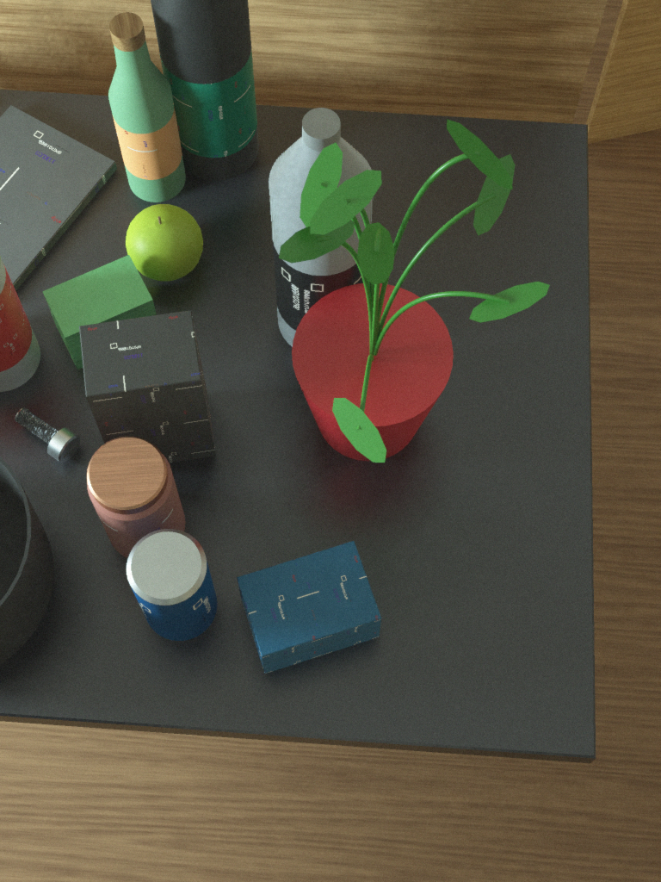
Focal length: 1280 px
The image puts the bolt seen at <55, 438> at a depth of 47.0 inches.
The distance between the lens and the bottle seen at <144, 115> is 47.5 inches.
Between the box seen at <149, 383> and the spot at pixel <649, 645>, the one that comes first in depth is the box seen at <149, 383>.
The can seen at <172, 584> sits 41.1 inches from the camera.
Measured from the camera, the farther of the spot at pixel <174, 551> and the spot at pixel <553, 120> is the spot at pixel <553, 120>.
The estimated depth of the spot at pixel <392, 452> from the camera is 47.5 inches.
In camera coordinates, the spot at pixel <441, 380> has a depth of 43.8 inches.
